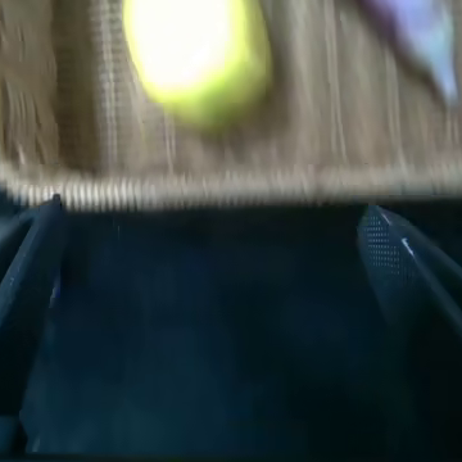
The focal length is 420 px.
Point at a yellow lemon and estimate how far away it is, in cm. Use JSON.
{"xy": [196, 39], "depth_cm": 16.5}
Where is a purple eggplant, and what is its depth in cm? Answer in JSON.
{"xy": [416, 21], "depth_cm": 18.3}
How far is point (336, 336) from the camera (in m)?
0.227
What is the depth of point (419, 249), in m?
0.104
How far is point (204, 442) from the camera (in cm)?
23.9
